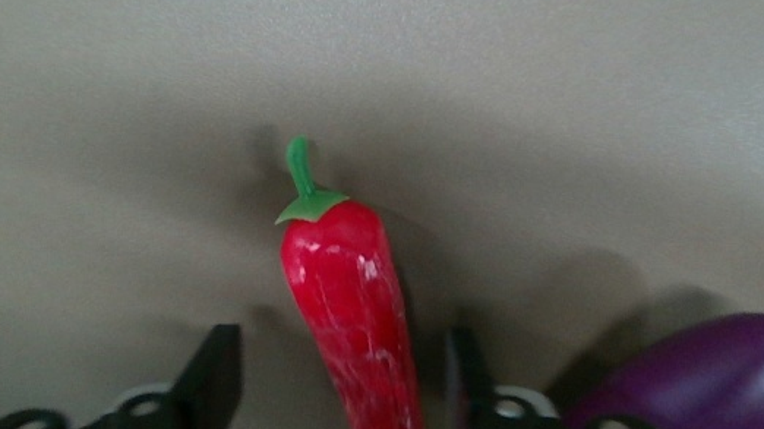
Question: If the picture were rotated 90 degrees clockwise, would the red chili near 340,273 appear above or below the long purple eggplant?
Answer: above

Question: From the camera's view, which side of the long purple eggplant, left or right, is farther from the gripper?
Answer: right

